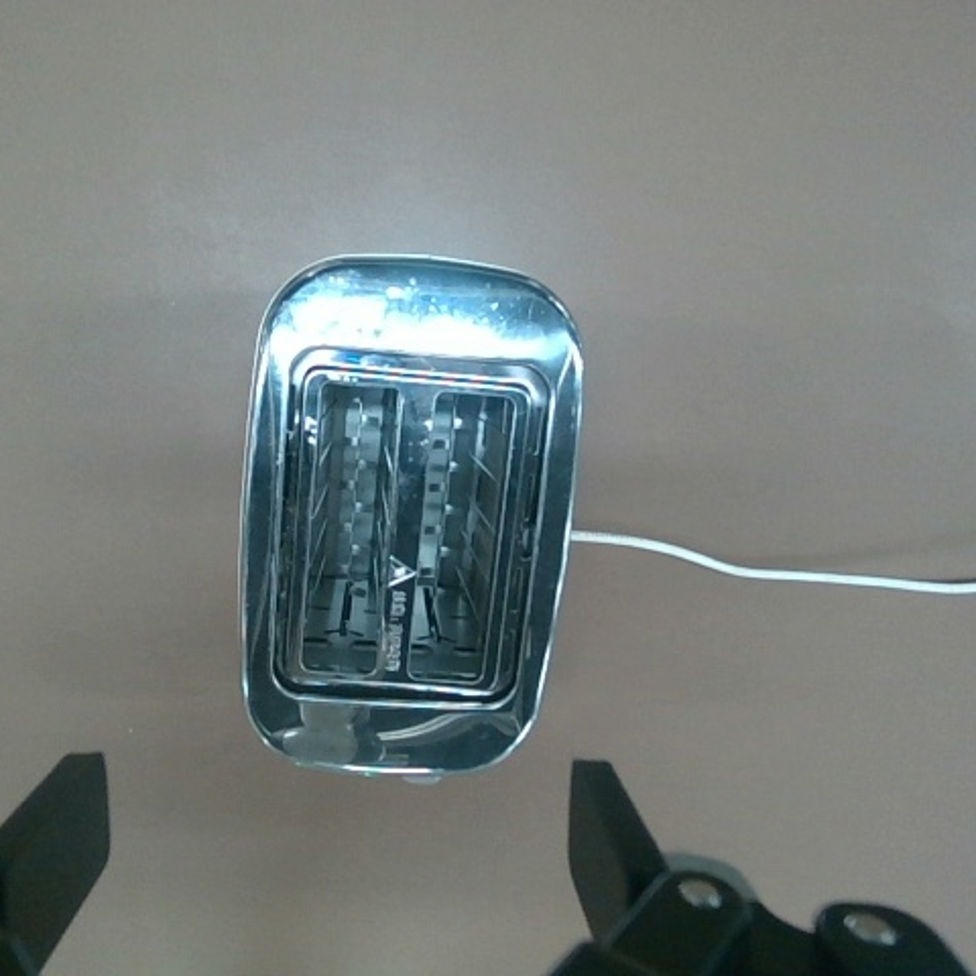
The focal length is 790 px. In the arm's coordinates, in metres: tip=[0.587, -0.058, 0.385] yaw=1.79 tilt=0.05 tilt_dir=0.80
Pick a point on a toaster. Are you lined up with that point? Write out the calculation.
Toaster: pixel (403, 550)
Where the gripper would land: (361, 505)
Offset right in the image ≈ 0.020 m
Offset up in the image ≈ 0.000 m
Image right, in the arm's axes = (cos(yaw), sin(yaw)) = (cos(1.79), sin(1.79)) = (-0.217, 0.976)
Image up, in the arm's axes = (-sin(yaw), cos(yaw)) = (-0.976, -0.217)
Move = offset right × image right + offset up × image up = 0.020 × (-0.217, 0.976) + 0.000 × (-0.976, -0.217) = (-0.004, 0.020) m
New position = tip + move = (0.587, -0.058) + (-0.004, 0.020) = (0.583, -0.038) m
Length of the move = √((-0.004)² + 0.020²) = 0.02040 m
Lined up (within 0.02 m)? 0.02040 ≥ 0.02, so no
